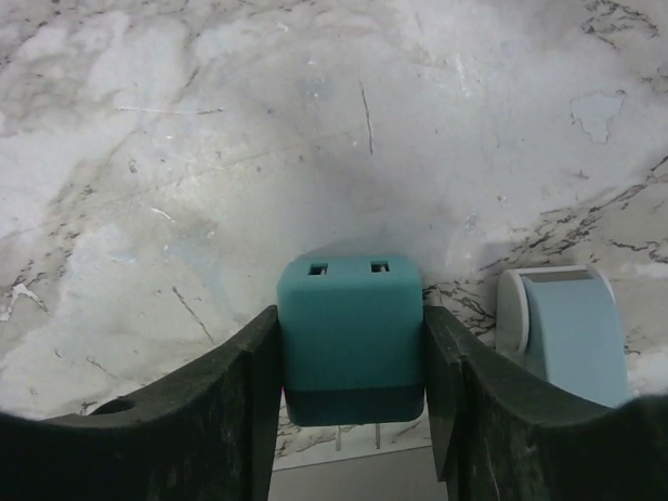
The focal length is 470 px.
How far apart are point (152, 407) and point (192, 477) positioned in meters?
0.013

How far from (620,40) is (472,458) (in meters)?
0.123

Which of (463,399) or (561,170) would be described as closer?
(463,399)

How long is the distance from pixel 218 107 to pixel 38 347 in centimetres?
10.1

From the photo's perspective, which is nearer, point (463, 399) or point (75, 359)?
point (463, 399)

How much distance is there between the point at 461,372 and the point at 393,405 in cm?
4.7

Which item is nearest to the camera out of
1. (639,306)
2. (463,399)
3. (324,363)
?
(463,399)

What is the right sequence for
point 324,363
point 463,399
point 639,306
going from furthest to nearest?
1. point 639,306
2. point 324,363
3. point 463,399

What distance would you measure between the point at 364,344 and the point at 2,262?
0.117 m

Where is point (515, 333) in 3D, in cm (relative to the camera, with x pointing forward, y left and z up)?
(13.1, -5.3, -2.4)

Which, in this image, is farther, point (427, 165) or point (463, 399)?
point (427, 165)

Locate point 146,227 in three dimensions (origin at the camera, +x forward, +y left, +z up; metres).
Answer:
(0.151, 0.057, 0.007)

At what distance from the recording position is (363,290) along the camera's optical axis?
125 millimetres

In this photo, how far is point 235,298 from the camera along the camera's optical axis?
15.6 centimetres

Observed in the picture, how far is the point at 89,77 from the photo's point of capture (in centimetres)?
13.9

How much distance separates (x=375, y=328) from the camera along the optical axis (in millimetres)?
126

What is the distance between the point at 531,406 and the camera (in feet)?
0.226

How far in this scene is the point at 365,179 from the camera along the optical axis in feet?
0.469

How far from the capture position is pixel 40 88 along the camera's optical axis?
14.1 cm

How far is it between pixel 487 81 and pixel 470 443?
10.1 centimetres

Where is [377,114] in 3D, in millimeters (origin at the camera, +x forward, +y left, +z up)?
(137, -13, 40)

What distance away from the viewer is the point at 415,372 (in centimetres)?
12.9

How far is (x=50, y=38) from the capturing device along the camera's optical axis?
0.137 m
